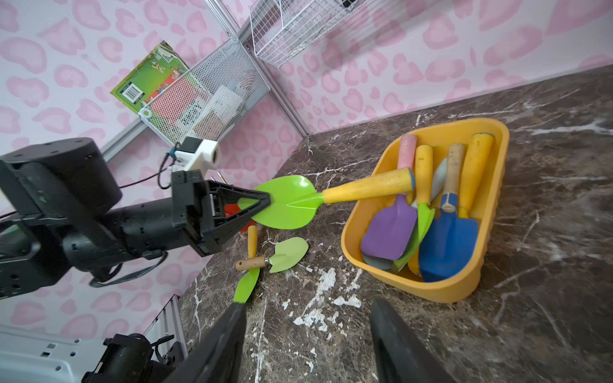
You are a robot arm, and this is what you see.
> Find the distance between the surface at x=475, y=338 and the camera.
212 mm or so.
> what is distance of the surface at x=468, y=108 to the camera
Somewhere near 417 mm.
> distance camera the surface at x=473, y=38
Maybe 398 mm.
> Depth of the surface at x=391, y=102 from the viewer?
Close to 590 mm.
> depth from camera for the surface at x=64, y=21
Estimated at 521 mm.
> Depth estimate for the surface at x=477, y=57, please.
The camera is 413 mm from the surface at x=477, y=57.
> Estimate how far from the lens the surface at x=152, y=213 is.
224 mm, roughly.
